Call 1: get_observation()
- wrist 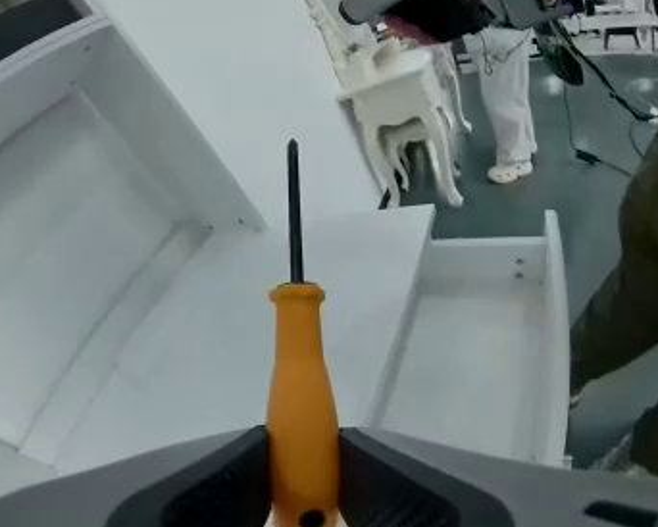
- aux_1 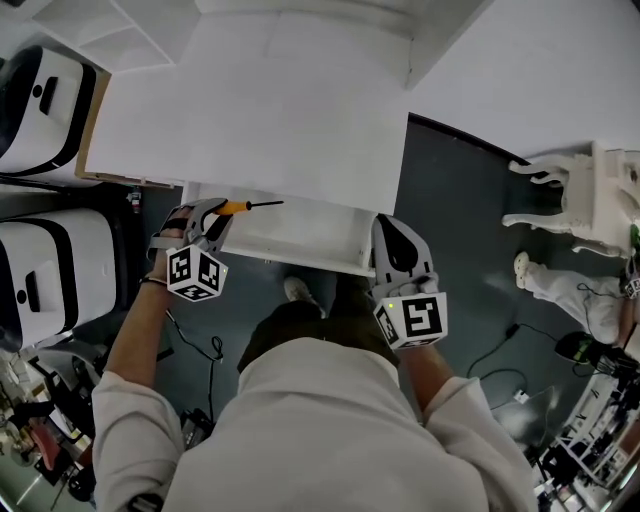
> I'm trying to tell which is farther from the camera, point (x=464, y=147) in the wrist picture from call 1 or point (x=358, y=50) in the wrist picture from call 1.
point (x=464, y=147) in the wrist picture from call 1
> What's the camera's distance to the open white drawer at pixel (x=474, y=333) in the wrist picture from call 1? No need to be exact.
Close to 39 cm.
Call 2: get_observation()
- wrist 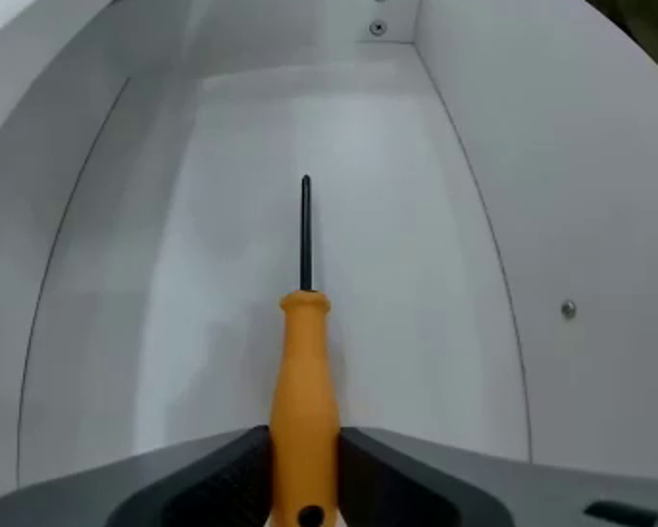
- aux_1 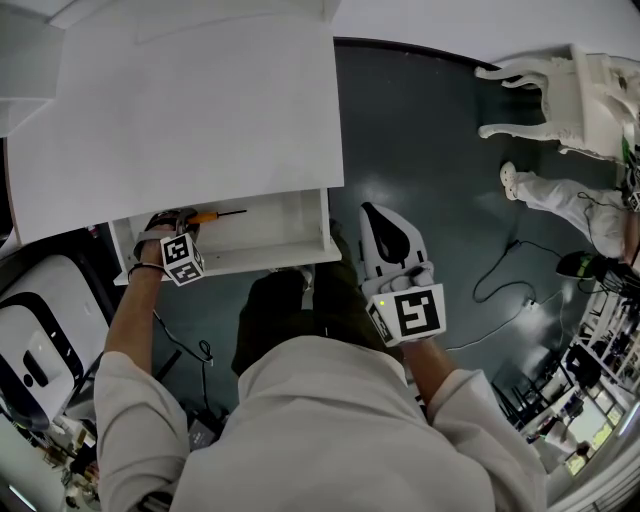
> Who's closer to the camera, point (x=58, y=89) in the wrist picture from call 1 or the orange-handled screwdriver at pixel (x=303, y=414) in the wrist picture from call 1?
Pretty sure it's the orange-handled screwdriver at pixel (x=303, y=414) in the wrist picture from call 1.
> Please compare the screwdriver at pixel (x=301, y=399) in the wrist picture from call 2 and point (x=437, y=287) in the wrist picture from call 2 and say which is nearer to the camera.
The screwdriver at pixel (x=301, y=399) in the wrist picture from call 2 is the nearer one.
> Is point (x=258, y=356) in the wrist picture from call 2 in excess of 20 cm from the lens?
No.
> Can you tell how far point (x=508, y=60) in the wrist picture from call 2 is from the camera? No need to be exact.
Close to 12 cm.
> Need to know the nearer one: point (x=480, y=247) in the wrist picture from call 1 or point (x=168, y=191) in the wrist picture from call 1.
Point (x=480, y=247) in the wrist picture from call 1 is the nearer one.
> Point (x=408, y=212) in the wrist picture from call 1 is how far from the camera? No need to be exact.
I'd estimate 44 cm.
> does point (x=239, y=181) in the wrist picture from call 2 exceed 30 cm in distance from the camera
No.
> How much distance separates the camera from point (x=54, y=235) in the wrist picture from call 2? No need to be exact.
It's 15 cm away.
